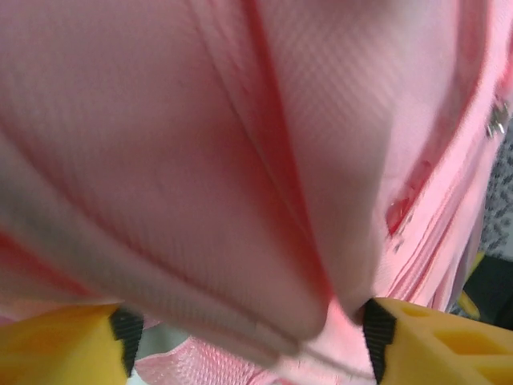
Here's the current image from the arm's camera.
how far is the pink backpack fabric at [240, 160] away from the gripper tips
roughly 2 inches
